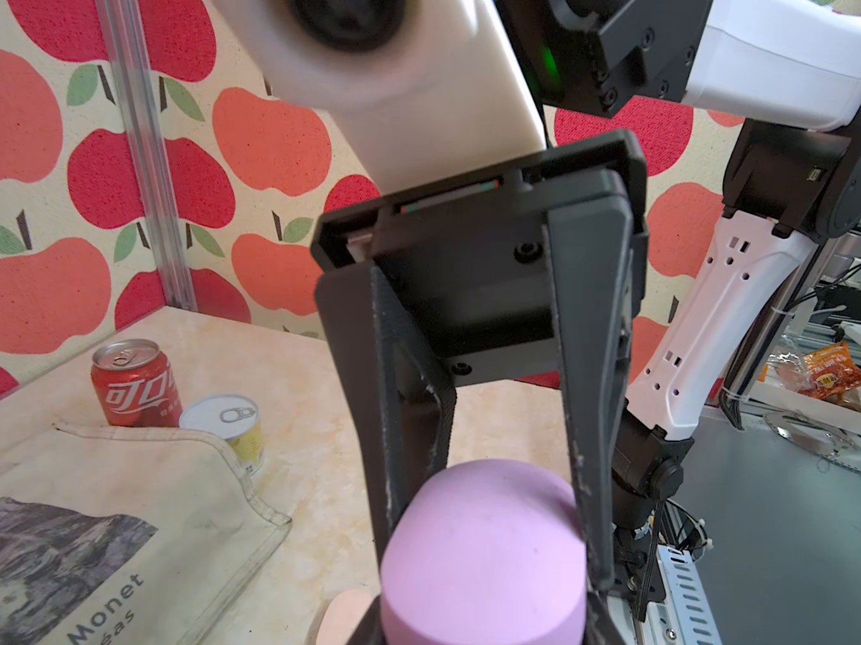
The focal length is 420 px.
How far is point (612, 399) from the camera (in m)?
0.110
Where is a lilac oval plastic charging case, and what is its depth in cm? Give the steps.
Position in the image: (484, 563)
Endpoints: (382, 599), (586, 599)
Size in pixels = 586 − 382 = 204 px
Real size ≈ 3.7 cm
Distance from the camera = focal length × real size ÷ size in pixels = 420 × 3.7 ÷ 204 = 7.6 cm
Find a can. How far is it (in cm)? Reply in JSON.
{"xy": [130, 366], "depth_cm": 41.8}
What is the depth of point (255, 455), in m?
0.474
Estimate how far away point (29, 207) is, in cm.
54.6
